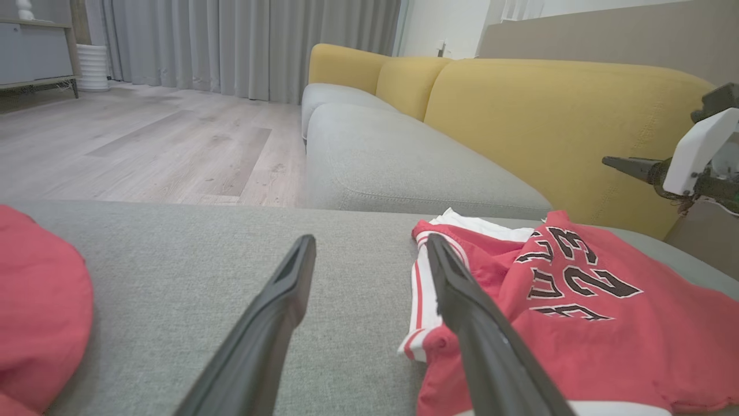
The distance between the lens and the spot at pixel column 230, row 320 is 17.8 cm.
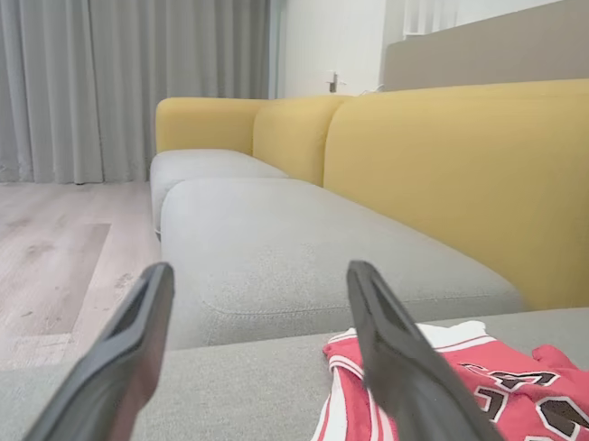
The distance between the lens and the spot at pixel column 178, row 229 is 102.0 cm.
